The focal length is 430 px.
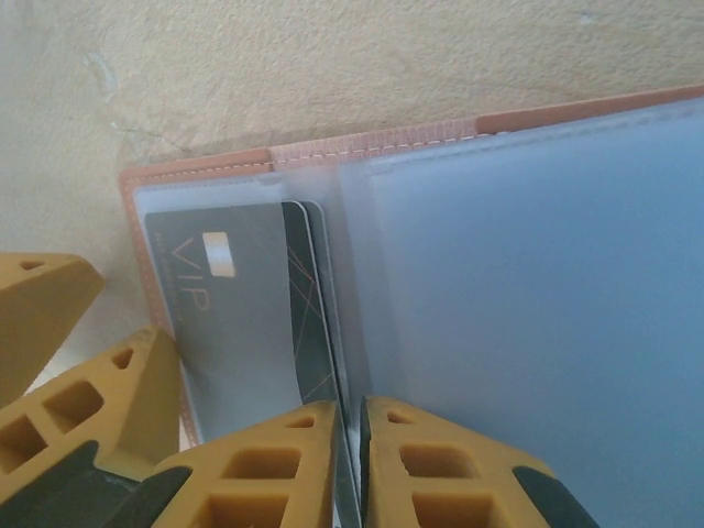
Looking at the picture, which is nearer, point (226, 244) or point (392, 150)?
point (392, 150)

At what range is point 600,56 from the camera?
6.4cm

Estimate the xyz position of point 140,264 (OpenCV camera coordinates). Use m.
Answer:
(-0.063, 0.001, 0.131)

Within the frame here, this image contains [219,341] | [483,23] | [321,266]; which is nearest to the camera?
[483,23]

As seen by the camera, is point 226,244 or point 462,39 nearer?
point 462,39

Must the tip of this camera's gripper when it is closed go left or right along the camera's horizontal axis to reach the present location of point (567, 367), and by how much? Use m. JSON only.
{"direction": "right", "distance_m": 0.039}

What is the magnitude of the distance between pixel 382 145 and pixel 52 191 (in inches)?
5.00

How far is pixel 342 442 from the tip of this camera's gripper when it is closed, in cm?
1.1

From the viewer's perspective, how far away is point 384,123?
0.273 ft

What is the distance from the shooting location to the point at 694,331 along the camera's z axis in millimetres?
68

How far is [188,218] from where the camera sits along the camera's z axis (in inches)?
4.37

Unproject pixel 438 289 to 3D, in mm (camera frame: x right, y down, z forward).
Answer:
(17, 5, 83)

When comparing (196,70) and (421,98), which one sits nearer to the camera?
(421,98)

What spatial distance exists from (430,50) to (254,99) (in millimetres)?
41

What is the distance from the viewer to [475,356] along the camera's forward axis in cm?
8.4

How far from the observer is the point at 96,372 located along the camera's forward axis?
10.4 centimetres

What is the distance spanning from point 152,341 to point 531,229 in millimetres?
97

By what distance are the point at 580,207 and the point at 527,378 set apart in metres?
0.03

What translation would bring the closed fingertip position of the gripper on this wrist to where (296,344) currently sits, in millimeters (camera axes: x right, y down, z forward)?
(-13, -14, 8)

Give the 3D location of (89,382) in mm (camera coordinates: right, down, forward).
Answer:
(-61, 29, 102)

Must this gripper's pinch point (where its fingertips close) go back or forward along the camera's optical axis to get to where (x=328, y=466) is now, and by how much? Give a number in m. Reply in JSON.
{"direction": "back", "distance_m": 0.028}

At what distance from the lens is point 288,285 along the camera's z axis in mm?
98

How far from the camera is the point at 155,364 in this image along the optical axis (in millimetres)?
113

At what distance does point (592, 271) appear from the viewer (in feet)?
0.23

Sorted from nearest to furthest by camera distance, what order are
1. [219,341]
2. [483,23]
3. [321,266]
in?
[483,23] < [321,266] < [219,341]

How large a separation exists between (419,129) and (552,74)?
0.076 feet

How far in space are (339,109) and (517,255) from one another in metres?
0.04
